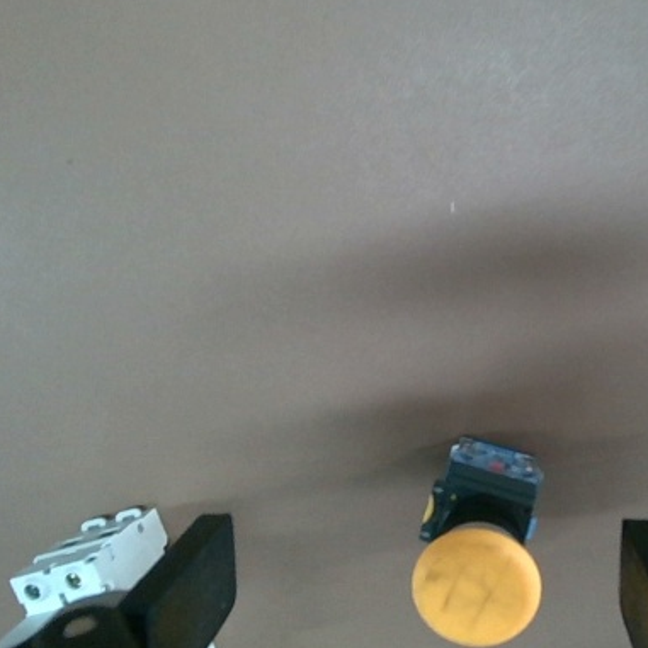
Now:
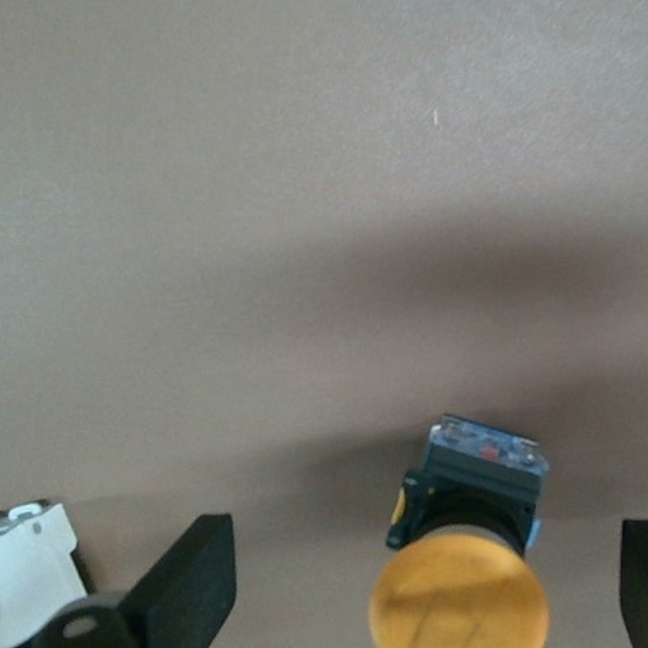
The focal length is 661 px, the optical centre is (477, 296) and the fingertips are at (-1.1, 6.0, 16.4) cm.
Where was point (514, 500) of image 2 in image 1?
[516, 504]
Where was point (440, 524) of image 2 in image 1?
[461, 521]
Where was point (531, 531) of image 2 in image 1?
[529, 526]
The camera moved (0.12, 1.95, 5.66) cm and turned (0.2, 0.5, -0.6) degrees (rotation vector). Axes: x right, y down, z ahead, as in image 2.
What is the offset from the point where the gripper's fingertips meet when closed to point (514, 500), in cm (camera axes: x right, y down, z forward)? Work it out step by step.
In image 1: (516, 504)
Lens distortion: small
With the camera's turn undone = (516, 504) rotated by (-0.2, -0.5, 0.6) degrees = (508, 507)
Parallax in y = 507 - 500 = 7 px, too small to triangulate
Depth by eye ~ 18.1 cm
Right of the camera = (x - centre x) * depth / focal length = (514 - 477) * 18.1 / 661 = 1.0 cm
Down from the camera = (y - centre y) * depth / focal length = (500 - 296) * 18.1 / 661 = 5.6 cm
Offset = (right, down, depth) - fingertips = (1.0, 5.6, 18.1) - (-1.1, 6.0, 16.4) = (2.1, -0.4, 1.7) cm
Would closing now pinch that exact spot? no
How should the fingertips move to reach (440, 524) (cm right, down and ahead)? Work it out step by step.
In image 1: (461, 521)
Lens distortion: small
With the camera's turn undone = (461, 521) rotated by (-0.2, -0.5, 0.6) degrees = (453, 523)
Parallax in x = 453 - 440 = 13 px
Pixels from centre = 453 - 477 = -24 px
Depth = (focal length * move right - pixels from centre * move ahead) / parallax = (661 * 0.12 - (-24) * 5.66) / 13 = (79.32 - (-135.84)) / 13 = 215.16 / 13 = 16.6 cm
Right of the camera = (x - centre x) * depth / focal length = (440 - 477) * 16.6 / 661 = -0.9 cm
Down from the camera = (y - centre y) * depth / focal length = (524 - 296) * 16.6 / 661 = 5.7 cm
Offset = (right, down, depth) - fingertips = (-0.9, 5.7, 16.6) - (-1.1, 6.0, 16.4) = (0.2, -0.3, 0.2) cm
Would closing now pinch that exact spot? yes
